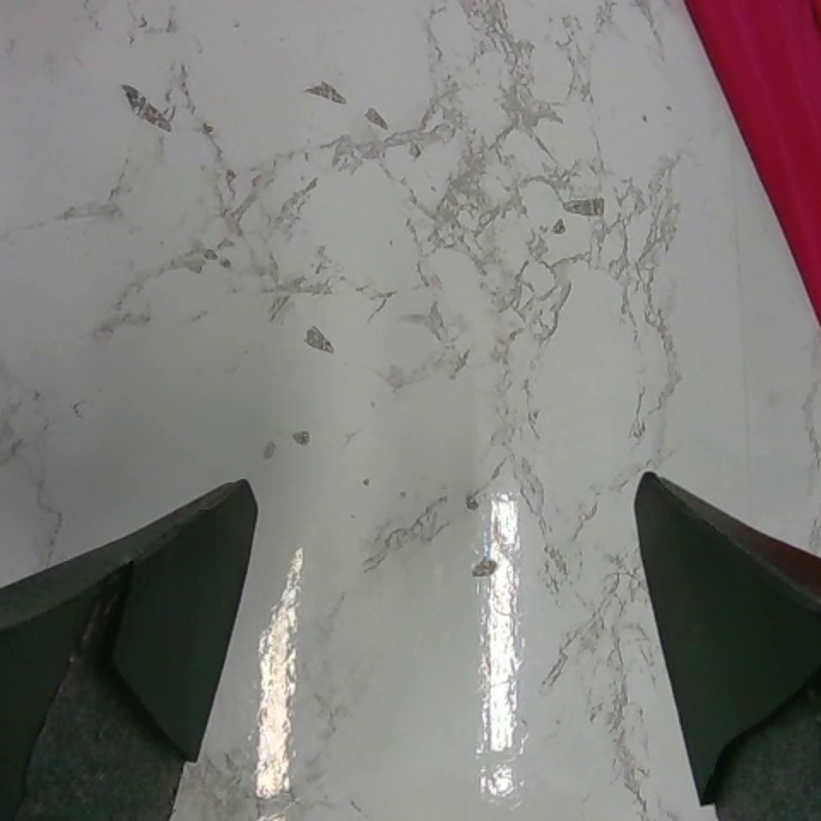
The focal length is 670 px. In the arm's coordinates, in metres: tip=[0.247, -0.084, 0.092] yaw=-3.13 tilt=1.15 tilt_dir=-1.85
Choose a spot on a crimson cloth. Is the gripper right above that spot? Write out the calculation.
Crimson cloth: at (818, 76)
Where the gripper would land: (309, 511)
Gap right in the image ≈ 0.304 m
Gap up in the image ≈ 0.264 m
Image right, in the arm's axes = (cos(yaw), sin(yaw)) = (cos(-3.13), sin(-3.13)) = (-1.000, -0.012)
Image up, in the arm's axes = (-sin(yaw), cos(yaw)) = (0.012, -1.000)
Move = gap right × image right + gap up × image up = 0.304 × (-1.000, -0.012) + 0.264 × (0.012, -1.000) = (-0.301, -0.268) m
Target = tip + move = (0.247, -0.084) + (-0.301, -0.268) = (-0.054, -0.352) m
Distance to move = √((-0.301)² + (-0.268)²) = 0.403 m
Lined up (within 0.02 m)? 0.403 ≥ 0.02, so no
